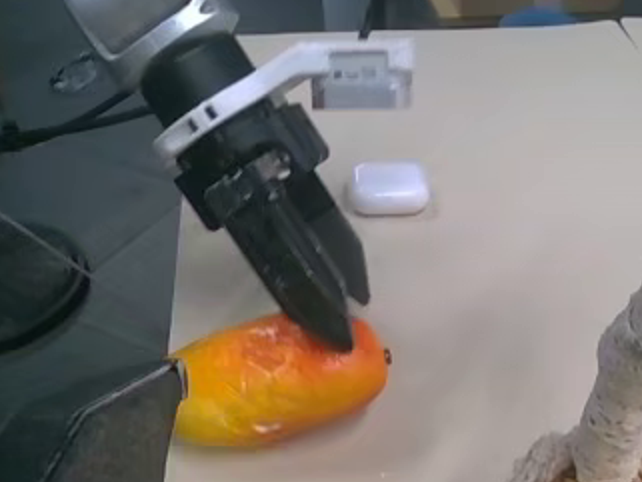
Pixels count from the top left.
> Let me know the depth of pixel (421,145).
around 549 millimetres
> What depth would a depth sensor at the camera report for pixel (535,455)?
around 230 millimetres
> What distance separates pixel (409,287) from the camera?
around 431 millimetres
